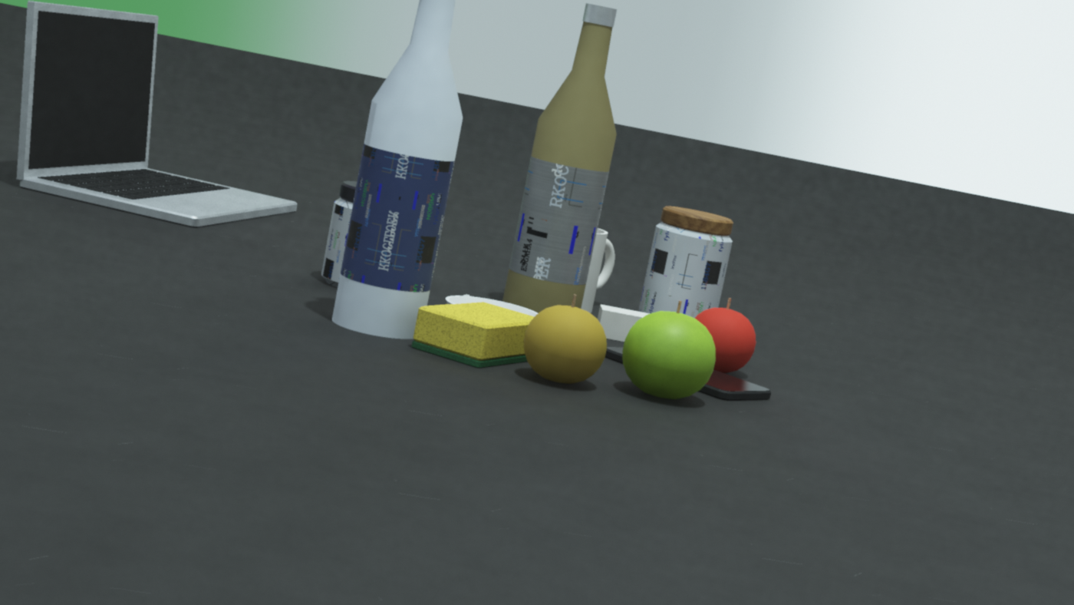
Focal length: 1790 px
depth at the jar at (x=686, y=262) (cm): 171
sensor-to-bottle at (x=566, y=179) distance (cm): 168
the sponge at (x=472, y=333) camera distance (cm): 142
